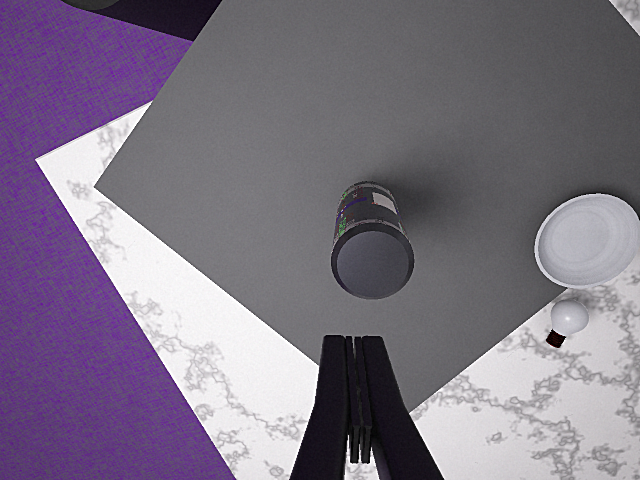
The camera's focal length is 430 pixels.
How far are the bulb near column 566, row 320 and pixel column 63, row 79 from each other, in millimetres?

I get 1290 millimeters.

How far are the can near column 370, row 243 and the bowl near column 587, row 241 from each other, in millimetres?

I get 243 millimeters.

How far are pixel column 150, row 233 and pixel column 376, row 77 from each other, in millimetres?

I get 258 millimeters.

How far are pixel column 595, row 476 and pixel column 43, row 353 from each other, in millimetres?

I get 1594 millimeters.

